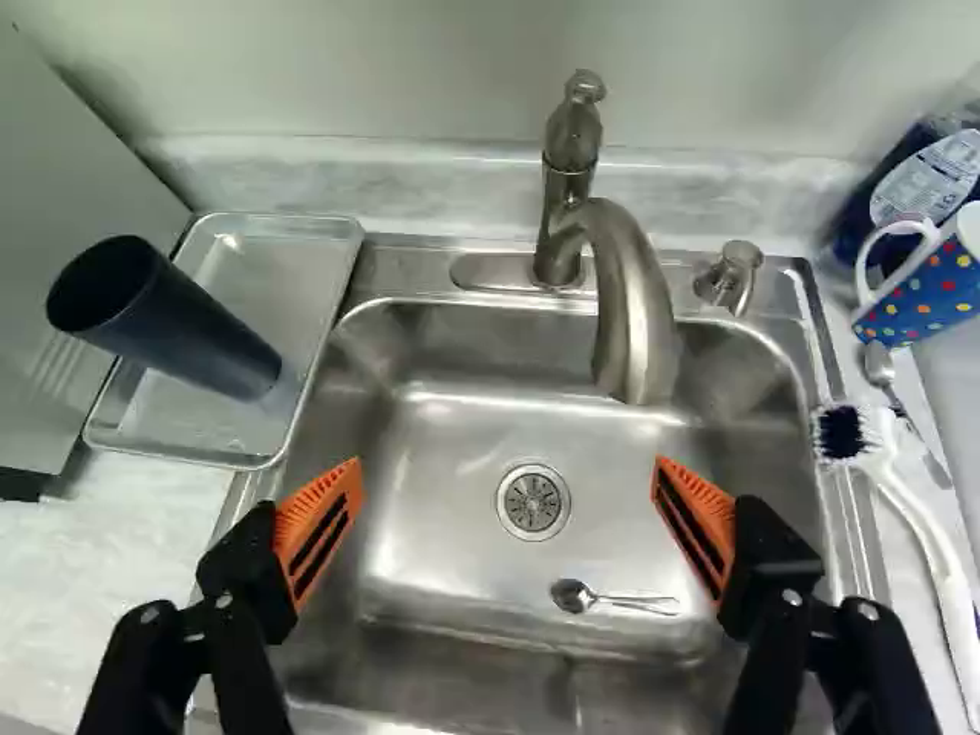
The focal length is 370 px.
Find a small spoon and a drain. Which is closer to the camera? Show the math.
Small spoon: at (613, 599), depth ≈ 50.0 cm
Drain: at (535, 499), depth ≈ 56.9 cm
Comparison: 50.0 < 56.9
Closer to the camera: small spoon
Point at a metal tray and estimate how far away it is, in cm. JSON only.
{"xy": [273, 279], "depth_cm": 47.4}
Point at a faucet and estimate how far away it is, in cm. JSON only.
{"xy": [631, 307], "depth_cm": 20.5}
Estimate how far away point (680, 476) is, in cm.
15.4
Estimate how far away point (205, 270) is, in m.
0.48
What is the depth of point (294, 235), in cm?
49.2
